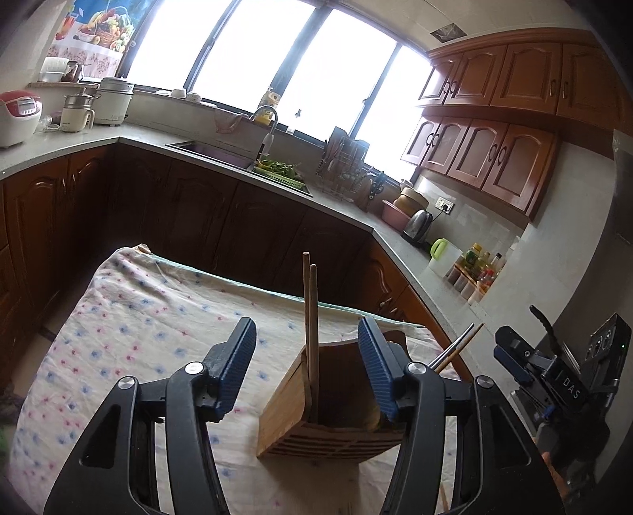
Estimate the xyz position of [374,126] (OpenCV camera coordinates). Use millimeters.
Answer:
(547, -1051, 1660)

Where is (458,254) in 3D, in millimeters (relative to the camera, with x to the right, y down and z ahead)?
(747, -29, 1014)

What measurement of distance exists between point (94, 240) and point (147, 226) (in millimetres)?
375

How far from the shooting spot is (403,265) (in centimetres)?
92.0

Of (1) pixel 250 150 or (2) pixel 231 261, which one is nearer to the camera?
(2) pixel 231 261

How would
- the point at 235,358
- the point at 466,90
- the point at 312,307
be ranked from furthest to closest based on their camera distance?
the point at 466,90 > the point at 312,307 > the point at 235,358

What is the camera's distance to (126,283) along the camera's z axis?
320mm

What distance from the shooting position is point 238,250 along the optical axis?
4.104 feet

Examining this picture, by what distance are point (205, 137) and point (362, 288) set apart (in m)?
1.363

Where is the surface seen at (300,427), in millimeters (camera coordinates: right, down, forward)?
(-3, 129, 157)

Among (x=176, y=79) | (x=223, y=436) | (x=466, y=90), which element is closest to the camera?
(x=223, y=436)

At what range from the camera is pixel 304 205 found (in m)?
1.155

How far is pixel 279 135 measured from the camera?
1.450 metres

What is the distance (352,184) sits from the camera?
149.0 cm

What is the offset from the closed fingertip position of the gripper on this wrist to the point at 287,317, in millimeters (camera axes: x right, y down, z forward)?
(-31, 71, 310)

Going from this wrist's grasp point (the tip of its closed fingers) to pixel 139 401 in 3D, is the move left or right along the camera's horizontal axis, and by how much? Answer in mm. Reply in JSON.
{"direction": "left", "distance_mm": 56}

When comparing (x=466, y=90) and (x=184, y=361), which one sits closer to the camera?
(x=184, y=361)

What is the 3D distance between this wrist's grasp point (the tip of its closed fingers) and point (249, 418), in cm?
20.5

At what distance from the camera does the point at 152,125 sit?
1.286 metres

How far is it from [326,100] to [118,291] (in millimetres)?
1809

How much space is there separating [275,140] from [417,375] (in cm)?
162.1

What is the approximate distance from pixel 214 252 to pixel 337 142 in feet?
3.240

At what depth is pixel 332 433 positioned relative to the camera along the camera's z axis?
6.49 inches

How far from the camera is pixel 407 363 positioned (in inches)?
3.26

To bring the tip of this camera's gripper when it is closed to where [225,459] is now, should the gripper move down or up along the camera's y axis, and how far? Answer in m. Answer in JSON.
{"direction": "down", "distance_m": 0.178}

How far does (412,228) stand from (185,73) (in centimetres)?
198.1

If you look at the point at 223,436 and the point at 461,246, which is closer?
the point at 223,436
